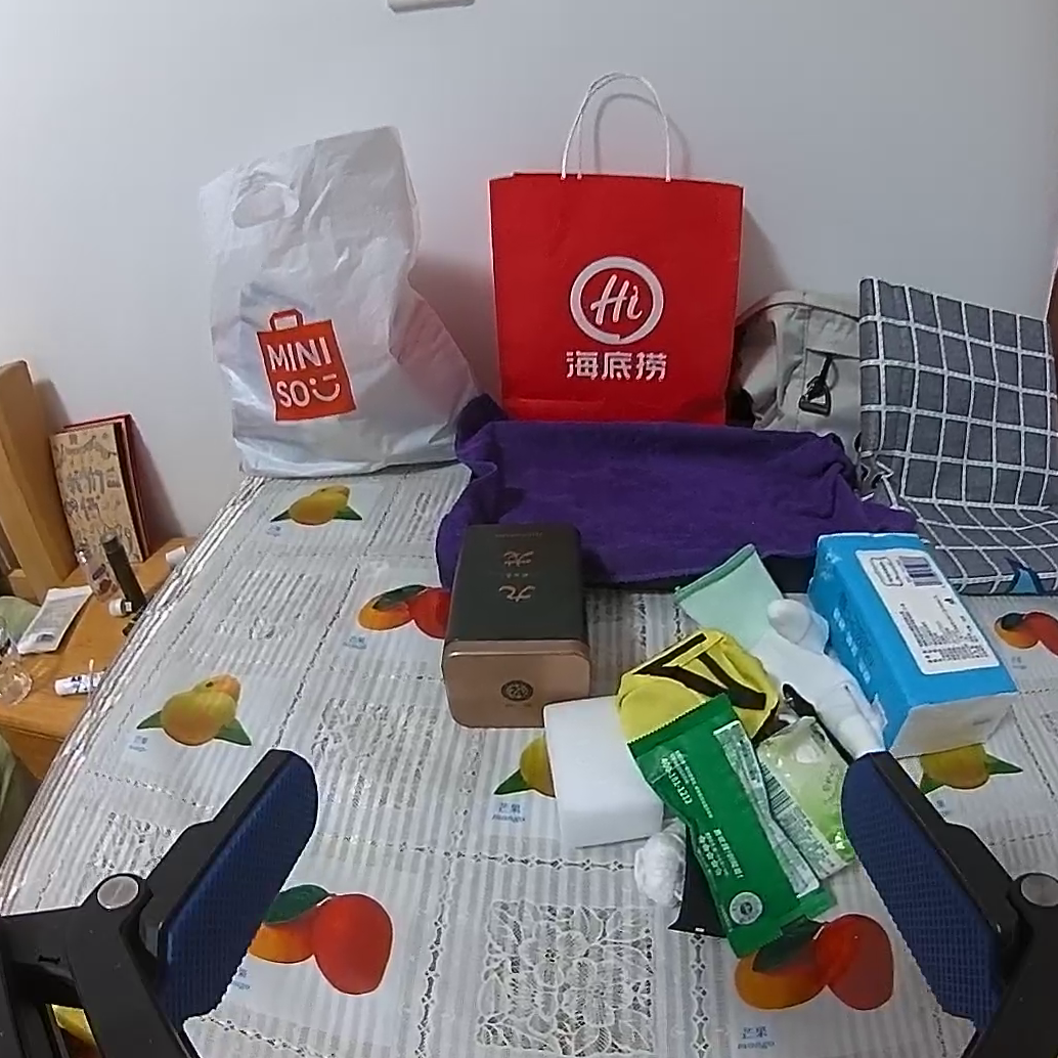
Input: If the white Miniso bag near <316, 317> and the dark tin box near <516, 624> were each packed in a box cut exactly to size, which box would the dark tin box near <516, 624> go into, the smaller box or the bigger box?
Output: the smaller box
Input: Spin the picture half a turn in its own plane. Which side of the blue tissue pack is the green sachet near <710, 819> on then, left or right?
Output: right
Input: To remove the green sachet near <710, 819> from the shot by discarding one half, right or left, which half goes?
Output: right
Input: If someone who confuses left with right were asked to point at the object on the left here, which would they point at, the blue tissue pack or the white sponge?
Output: the blue tissue pack
